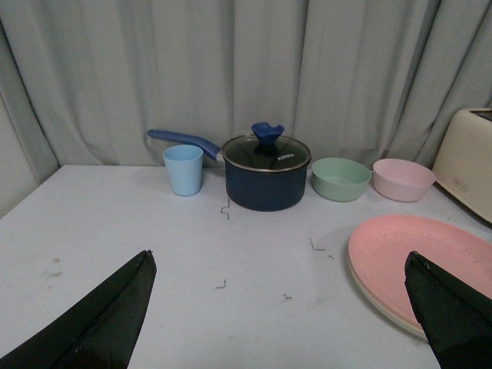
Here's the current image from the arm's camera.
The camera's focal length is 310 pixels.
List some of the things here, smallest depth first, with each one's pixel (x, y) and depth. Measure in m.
1. pink plate: [379, 248], 0.472 m
2. dark blue saucepan: [266, 169], 0.519 m
3. blue cup: [183, 163], 0.562 m
4. cream toaster: [463, 165], 0.583 m
5. pink bowl: [398, 180], 0.668 m
6. green bowl: [337, 179], 0.670 m

